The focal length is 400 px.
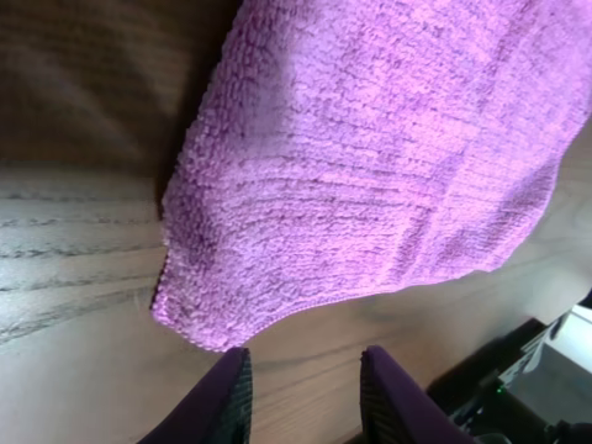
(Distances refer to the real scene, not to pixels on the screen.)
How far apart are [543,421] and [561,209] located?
216mm

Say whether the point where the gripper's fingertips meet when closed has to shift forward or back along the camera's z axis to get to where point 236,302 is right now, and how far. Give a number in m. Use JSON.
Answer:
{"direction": "forward", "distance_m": 0.046}

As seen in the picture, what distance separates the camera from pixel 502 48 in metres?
0.178

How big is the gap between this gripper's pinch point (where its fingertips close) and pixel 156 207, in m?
0.058

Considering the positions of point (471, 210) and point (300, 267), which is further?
point (471, 210)

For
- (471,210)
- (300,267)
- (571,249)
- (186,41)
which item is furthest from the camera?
(571,249)

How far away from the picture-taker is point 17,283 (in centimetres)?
10.0

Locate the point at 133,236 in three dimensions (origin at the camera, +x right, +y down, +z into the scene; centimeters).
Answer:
(-4.6, 0.4, 11.4)

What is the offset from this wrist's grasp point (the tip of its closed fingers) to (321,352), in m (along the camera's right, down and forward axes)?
(0.014, 0.037, 0.123)

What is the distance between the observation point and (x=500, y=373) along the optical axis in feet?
1.465

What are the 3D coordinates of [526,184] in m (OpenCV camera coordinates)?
(0.156, -0.026, 0.269)

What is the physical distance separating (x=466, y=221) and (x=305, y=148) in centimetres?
15.3

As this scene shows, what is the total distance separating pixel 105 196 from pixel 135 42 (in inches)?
1.52

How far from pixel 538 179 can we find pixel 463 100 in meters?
0.142

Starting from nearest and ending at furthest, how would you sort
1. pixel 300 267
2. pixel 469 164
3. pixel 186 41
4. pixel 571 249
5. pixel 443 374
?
pixel 186 41 → pixel 300 267 → pixel 469 164 → pixel 443 374 → pixel 571 249

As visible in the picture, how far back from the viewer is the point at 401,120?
0.159 metres

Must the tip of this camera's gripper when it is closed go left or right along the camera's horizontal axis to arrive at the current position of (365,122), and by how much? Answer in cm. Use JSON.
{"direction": "right", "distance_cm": 2.6}

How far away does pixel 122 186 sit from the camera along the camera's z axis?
10.5 cm

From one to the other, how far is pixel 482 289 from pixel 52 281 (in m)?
0.334

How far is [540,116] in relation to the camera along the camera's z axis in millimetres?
238

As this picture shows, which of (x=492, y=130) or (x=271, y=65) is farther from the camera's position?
(x=492, y=130)

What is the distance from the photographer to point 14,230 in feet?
0.306

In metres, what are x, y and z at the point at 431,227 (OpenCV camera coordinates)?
(0.073, 0.003, 0.214)

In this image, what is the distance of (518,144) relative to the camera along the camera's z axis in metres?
0.236

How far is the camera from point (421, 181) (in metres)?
0.189

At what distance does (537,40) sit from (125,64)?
194 mm

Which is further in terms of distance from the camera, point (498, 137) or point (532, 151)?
point (532, 151)
